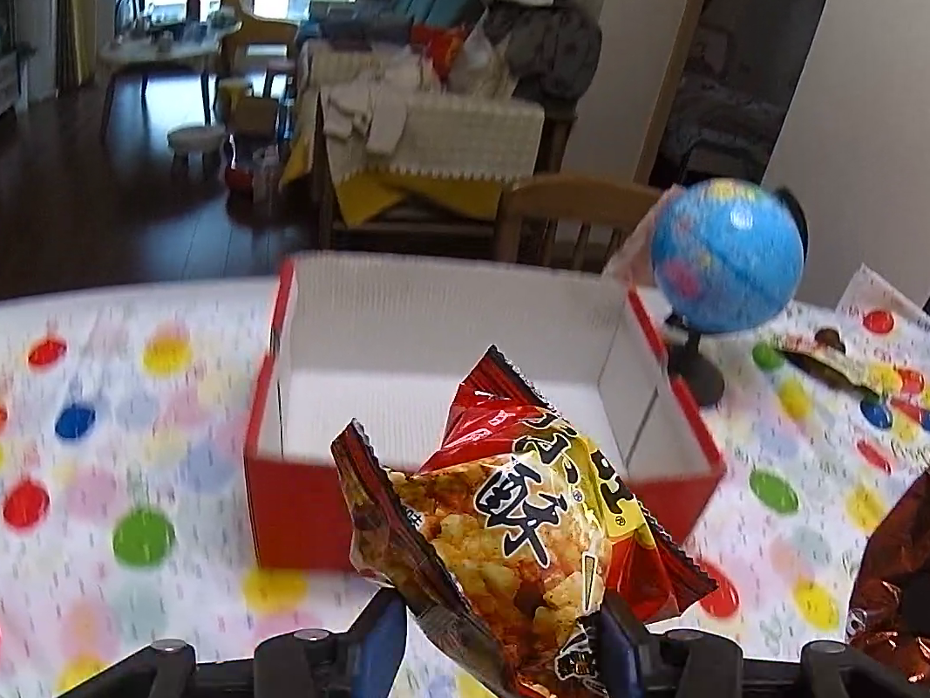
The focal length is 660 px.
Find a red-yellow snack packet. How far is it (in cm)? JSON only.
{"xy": [516, 525], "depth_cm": 13.6}
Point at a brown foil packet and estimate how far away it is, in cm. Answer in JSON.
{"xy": [928, 533], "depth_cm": 17.9}
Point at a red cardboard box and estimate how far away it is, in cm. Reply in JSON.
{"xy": [376, 339], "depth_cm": 51.7}
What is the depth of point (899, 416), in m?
0.648
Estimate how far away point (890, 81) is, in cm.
84.9
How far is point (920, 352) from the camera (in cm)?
68.5
